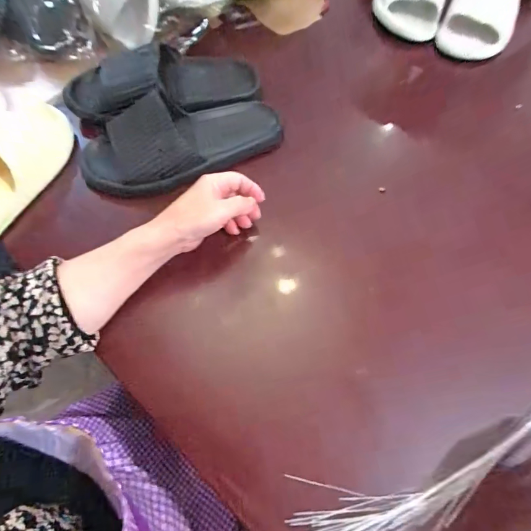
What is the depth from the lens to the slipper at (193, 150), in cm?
49.9
